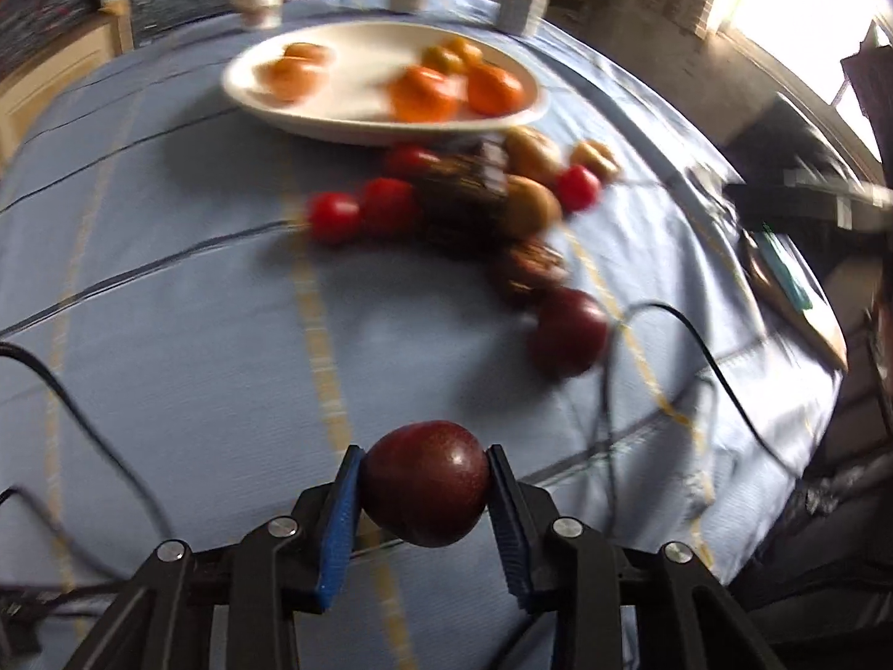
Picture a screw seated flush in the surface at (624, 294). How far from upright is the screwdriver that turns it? approx. 0 degrees
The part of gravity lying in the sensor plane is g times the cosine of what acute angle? approx. 60 degrees
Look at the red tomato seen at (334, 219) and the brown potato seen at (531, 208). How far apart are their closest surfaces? approx. 6.7 centimetres
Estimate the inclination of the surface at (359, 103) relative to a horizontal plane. approx. 1 degree
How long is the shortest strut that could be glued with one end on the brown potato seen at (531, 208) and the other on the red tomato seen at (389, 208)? approx. 4.0 centimetres
